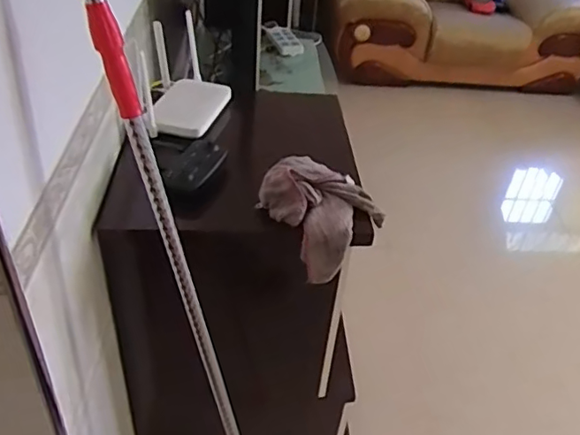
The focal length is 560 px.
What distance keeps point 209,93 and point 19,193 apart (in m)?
0.594

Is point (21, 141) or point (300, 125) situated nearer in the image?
point (21, 141)

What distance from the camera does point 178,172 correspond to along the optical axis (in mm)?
964

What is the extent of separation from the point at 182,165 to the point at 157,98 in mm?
283

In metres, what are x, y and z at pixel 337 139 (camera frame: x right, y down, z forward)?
(0.116, -0.191, 1.365)

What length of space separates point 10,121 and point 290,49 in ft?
5.542

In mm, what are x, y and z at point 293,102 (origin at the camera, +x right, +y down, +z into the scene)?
(8, -272, 1322)

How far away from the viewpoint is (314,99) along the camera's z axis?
4.308 ft

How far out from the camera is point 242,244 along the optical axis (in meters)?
0.908

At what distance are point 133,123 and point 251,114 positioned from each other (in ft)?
2.367

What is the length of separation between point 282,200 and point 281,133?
0.492 m

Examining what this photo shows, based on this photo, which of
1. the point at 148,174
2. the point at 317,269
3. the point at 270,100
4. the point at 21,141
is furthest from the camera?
the point at 270,100

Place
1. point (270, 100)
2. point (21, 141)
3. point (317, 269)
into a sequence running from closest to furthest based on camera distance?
1. point (21, 141)
2. point (317, 269)
3. point (270, 100)

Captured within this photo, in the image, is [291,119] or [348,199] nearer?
[348,199]

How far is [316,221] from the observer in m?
0.916

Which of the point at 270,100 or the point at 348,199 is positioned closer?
the point at 348,199

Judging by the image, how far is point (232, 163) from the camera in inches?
56.86

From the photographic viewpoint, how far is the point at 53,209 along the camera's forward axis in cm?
72.1

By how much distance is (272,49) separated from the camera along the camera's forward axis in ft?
7.111

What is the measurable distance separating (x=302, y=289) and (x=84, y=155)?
1.306 feet

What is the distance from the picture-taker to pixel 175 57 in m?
2.026

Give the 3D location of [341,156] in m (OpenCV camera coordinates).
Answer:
(0.130, -0.152, 1.397)

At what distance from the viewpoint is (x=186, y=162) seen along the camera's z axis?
97.1cm
